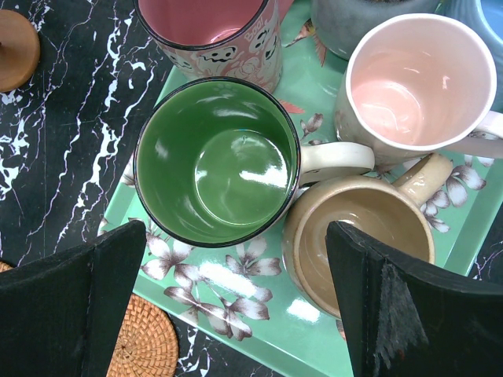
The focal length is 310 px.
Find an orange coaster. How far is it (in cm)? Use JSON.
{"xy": [20, 47], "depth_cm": 32.8}
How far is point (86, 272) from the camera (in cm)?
9.3
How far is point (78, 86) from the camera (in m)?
0.324
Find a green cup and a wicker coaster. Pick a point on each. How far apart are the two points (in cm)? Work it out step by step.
Green cup: pixel (221, 169), depth ≈ 28.0 cm
Wicker coaster: pixel (145, 351), depth ≈ 29.2 cm
Offset across the image ≈ 18.7 cm
Depth offset = 29.2 - 28.0 = 1.2 cm
Distance = sqrt(offset across the image^2 + depth offset^2) = sqrt(18.7^2 + 1.2^2) = 18.7 cm
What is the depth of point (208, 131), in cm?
26.2
